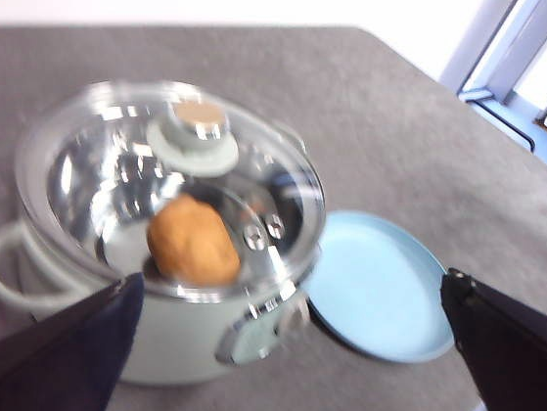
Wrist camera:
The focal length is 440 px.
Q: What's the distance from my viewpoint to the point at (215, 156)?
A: 338 millimetres
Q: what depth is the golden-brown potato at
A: 364 millimetres
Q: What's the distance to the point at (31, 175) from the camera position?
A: 318 millimetres
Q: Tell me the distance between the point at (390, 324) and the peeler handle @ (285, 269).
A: I can't spot any peeler handle.
